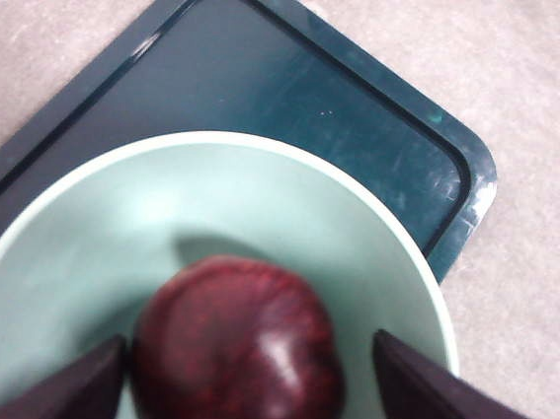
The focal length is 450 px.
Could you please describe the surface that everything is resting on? It is a light, beige-grey surface with a faintly mottled look.
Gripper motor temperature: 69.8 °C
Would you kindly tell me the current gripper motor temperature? The gripper motor temperature is 69.8 °C.
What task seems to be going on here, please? Picking up or placing a round, dark red object
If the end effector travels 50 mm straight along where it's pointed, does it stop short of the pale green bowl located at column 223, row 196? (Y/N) N
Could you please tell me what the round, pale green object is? A bowl
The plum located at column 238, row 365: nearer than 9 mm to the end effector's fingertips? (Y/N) N
